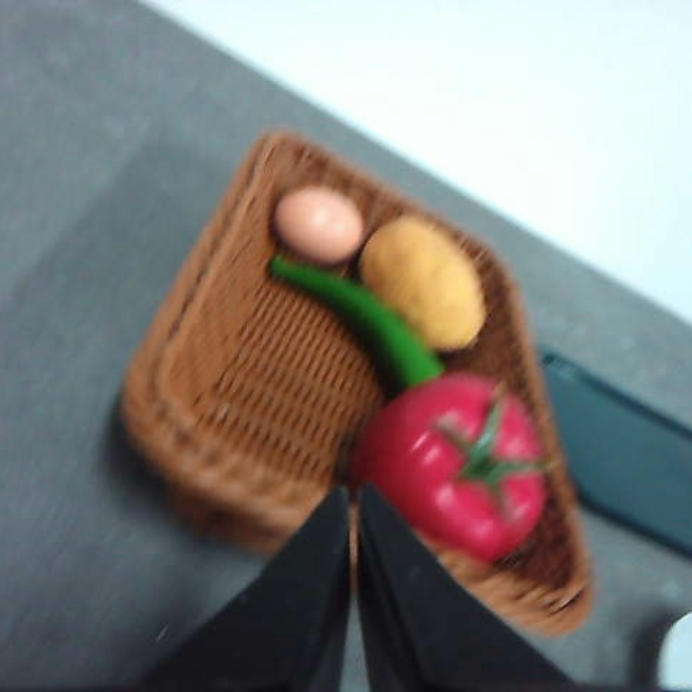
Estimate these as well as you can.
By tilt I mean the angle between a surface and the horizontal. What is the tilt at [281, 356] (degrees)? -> 1°
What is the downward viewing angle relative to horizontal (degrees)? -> 32°
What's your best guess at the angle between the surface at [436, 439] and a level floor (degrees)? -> 28°
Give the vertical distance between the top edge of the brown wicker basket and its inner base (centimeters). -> 5 cm
